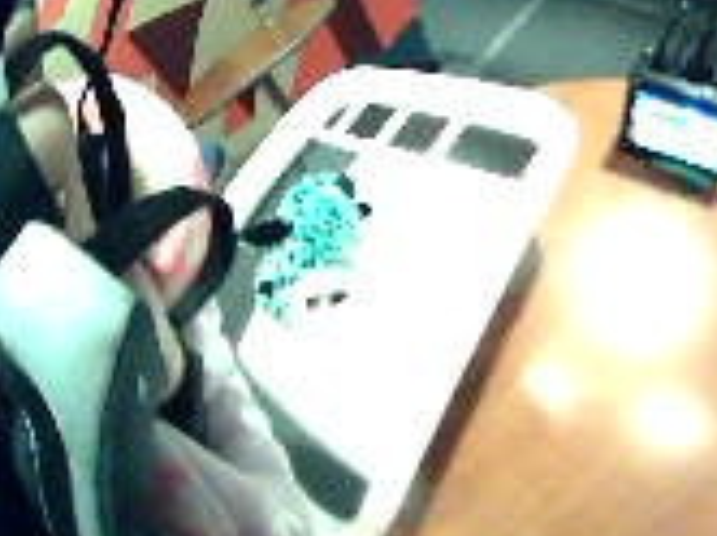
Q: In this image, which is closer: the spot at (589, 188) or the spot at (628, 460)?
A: the spot at (628, 460)
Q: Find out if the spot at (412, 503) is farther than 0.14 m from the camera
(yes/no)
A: yes
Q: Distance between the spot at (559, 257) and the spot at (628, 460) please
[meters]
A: 0.195 m
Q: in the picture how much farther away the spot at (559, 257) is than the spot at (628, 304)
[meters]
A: 0.049 m
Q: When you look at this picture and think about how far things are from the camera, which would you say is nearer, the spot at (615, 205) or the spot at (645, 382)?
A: the spot at (645, 382)
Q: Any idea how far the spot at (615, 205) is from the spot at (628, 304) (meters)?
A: 0.103 m
